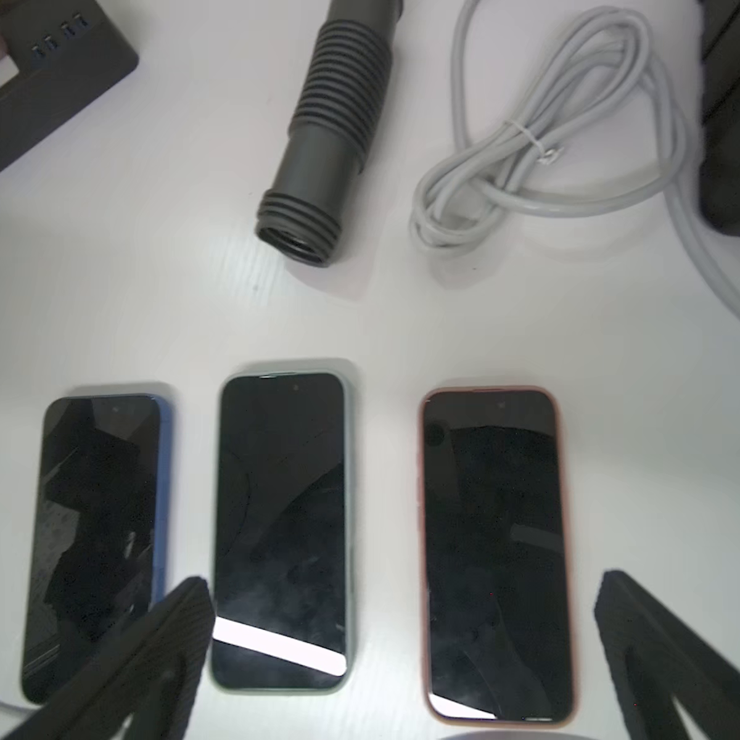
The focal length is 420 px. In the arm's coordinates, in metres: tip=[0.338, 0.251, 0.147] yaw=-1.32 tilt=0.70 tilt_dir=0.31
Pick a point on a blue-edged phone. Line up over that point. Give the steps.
Blue-edged phone: at (100, 538)
Going straight down, the gripper lands at: (414, 526)
Gap right in the image ≈ -0.169 m
Gap up in the image ≈ -0.007 m
Image right, in the arm's axes = (cos(yaw), sin(yaw)) = (cos(-1.32), sin(-1.32)) = (0.248, -0.969)
Image up, in the arm's axes = (-sin(yaw), cos(yaw)) = (0.969, 0.248)
Move = gap right · image right + gap up · image up = -0.169 · (0.248, -0.969) + (-0.007) · (0.969, 0.248) = (-0.049, 0.162) m
New position = tip + move = (0.338, 0.251) + (-0.049, 0.162) = (0.289, 0.413) m
Distance to move = √((-0.049)² + 0.162²) = 0.169 m
Lined up to begin with (within 0.02 m)? 0.169 ≥ 0.02, so no
